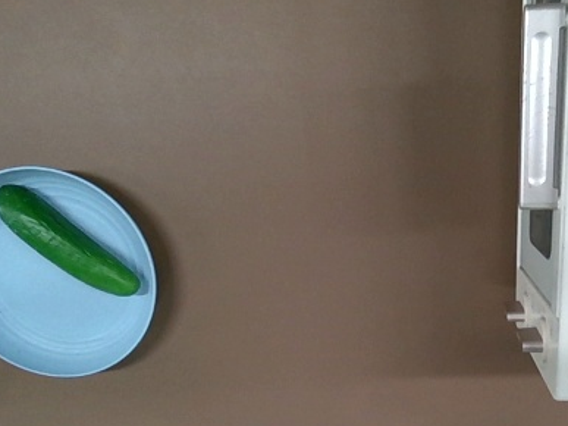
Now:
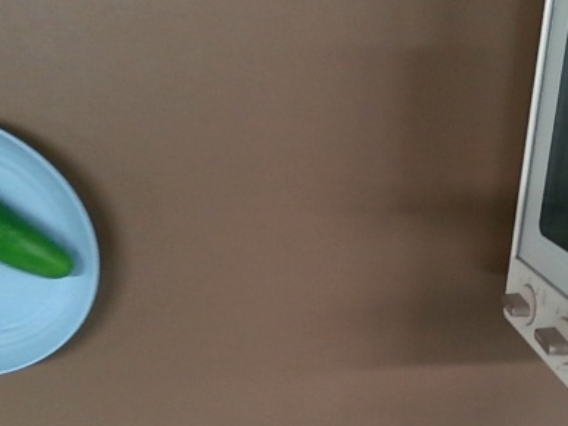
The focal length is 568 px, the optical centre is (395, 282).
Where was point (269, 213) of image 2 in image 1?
[294, 237]
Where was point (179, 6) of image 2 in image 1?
[213, 72]
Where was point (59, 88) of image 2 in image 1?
[127, 145]
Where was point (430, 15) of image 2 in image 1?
[422, 55]
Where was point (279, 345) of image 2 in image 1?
[311, 356]
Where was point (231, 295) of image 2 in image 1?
[266, 310]
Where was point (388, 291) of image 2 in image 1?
[405, 305]
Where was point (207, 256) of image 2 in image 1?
[245, 276]
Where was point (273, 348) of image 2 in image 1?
[306, 358]
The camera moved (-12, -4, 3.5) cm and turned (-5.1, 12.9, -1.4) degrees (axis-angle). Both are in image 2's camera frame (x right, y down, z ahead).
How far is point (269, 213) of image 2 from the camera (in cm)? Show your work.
Match in image 1: (294, 237)
Lens distortion: small
Without the rotation = (294, 237) rotated by (5.1, -12.9, 1.4) degrees = (154, 176)
Shift in x = 154 - 269 = -115 px
Pixels from centre = 154 - 395 = -241 px
Depth = (focal length × move right - pixels from centre × move ahead) / shift = (568 × (-12) - (-241) × 3.5) / (-115) = (-6816 - (-843.5)) / (-115) = -5972.5 / (-115) = 51.9 cm
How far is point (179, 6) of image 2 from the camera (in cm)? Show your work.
Match in image 1: (213, 72)
Lens distortion: small
Without the rotation = (213, 72) rotated by (5.1, -12.9, 1.4) degrees = (54, -22)
Shift in x = 54 - 179 = -125 px
Pixels from centre = 54 - 395 = -341 px
Depth = (focal length × move right - pixels from centre × move ahead) / shift = (568 × (-12) - (-341) × 3.5) / (-125) = (-6816 - (-1193.5)) / (-125) = -5622.5 / (-125) = 45.0 cm
